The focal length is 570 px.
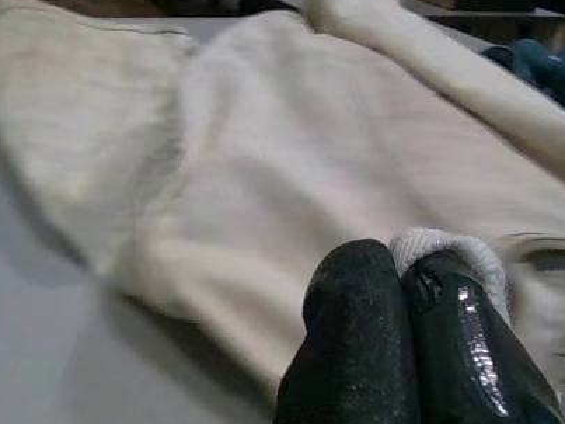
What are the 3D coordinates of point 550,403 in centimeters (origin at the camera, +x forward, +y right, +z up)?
(5.9, 3.0, -2.1)

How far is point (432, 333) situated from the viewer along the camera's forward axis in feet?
0.22

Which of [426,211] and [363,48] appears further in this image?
[363,48]

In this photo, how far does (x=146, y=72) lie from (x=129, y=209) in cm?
13.0

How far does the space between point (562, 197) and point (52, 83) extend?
0.28 meters

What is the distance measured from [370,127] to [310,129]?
2.8cm

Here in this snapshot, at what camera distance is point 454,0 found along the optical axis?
3.225 feet

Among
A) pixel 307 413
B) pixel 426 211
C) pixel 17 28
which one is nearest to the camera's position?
pixel 307 413

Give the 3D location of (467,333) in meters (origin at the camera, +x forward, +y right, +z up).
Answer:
(0.064, 0.022, -0.014)

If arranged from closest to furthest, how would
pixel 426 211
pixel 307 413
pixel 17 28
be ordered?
pixel 307 413 → pixel 426 211 → pixel 17 28

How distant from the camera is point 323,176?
0.23 m

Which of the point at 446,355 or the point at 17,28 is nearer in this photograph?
the point at 446,355

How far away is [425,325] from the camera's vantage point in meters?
0.07

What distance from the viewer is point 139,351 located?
230 mm

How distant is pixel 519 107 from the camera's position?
0.25 m

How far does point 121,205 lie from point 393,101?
130mm

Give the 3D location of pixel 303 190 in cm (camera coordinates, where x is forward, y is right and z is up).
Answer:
(23.0, 0.9, 0.8)

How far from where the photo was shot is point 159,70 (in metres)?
0.35

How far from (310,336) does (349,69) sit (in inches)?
9.56

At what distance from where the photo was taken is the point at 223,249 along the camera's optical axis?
22.4 cm

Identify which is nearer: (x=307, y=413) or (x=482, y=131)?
(x=307, y=413)

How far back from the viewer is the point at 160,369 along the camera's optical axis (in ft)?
0.73

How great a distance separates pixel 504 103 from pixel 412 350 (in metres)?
0.21
